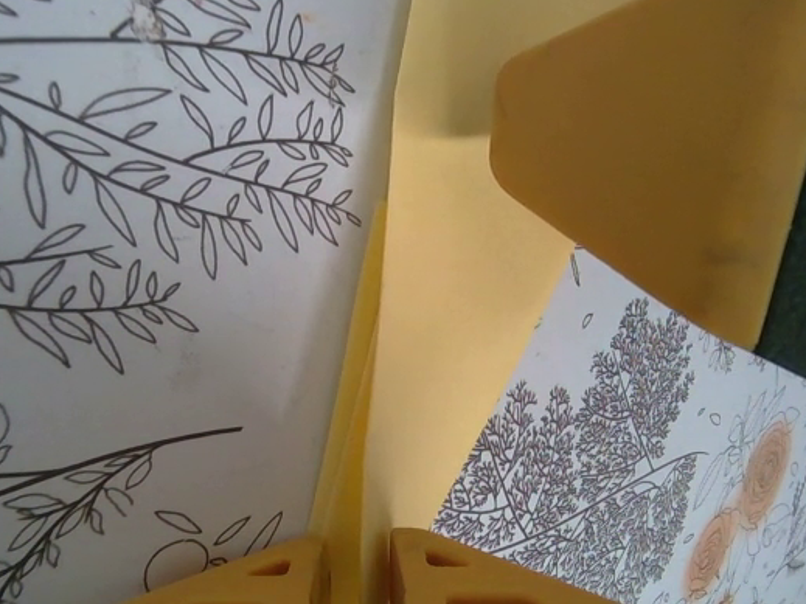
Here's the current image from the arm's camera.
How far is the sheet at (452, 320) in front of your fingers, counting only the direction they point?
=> around 2.1 centimetres
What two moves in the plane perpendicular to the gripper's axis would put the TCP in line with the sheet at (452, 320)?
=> 1.5 centimetres to the right and 3.1 centimetres up
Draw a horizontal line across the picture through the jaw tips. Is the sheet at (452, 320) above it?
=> yes
